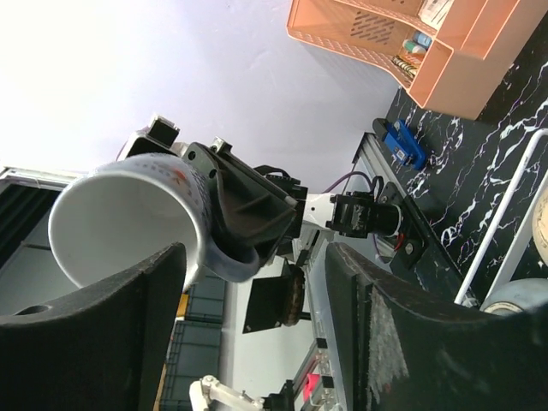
For the log: distance between the surface at (500, 175) and the surface at (72, 14)? Approx. 32.7 in.
Could you estimate how far the surface at (500, 175) is from the camera? Approx. 17.2 in.
Tell me the distance from the camera to the surface at (42, 78). Approx. 29.8 in.
Can you tell how far the surface at (374, 82) is from the camera? Approx. 31.1 in.
Tell me the distance from the camera to the surface at (127, 255). Approx. 7.4 in.
Tell me the distance from the camera to the surface at (72, 14). Approx. 26.8 in.
If I'm looking through this camera, how far away is the surface at (372, 191)? Approx. 28.1 in.
